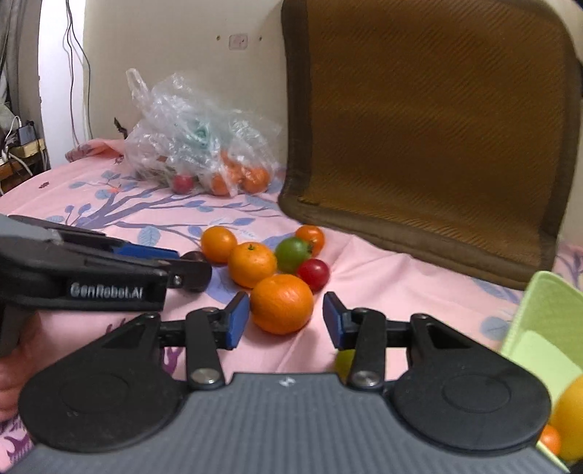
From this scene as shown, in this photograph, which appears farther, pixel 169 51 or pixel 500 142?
pixel 169 51

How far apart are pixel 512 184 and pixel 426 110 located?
0.137m

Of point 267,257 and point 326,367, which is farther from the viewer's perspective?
point 267,257

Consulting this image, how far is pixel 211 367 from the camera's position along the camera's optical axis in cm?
6.0

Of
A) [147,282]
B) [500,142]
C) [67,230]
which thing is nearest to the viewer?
[147,282]

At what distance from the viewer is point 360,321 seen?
9.6cm

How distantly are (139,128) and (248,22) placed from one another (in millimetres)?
229

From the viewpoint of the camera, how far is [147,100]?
0.378 metres

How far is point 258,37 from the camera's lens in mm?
310

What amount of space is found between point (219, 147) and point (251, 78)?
11.5 centimetres

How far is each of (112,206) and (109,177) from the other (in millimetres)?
136

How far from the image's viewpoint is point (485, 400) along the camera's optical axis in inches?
1.51

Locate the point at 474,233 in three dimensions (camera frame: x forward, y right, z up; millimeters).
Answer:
(265, 227, -1)

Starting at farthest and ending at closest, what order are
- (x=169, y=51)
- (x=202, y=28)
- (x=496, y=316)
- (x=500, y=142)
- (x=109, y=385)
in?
(x=169, y=51) > (x=202, y=28) > (x=500, y=142) > (x=496, y=316) > (x=109, y=385)

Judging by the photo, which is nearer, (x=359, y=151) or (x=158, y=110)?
(x=359, y=151)

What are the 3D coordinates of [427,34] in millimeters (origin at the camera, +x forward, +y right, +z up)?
(207, 158, 218)

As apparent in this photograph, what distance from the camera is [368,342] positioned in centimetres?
7.2

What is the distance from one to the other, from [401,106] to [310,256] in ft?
0.664

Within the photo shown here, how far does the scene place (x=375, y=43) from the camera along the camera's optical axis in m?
0.242

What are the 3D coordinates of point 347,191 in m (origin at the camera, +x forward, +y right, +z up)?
(0.339, 0.082, 0.052)

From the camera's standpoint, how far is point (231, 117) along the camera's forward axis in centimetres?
36.5

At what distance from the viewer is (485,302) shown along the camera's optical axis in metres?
0.196

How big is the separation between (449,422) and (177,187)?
1.230ft
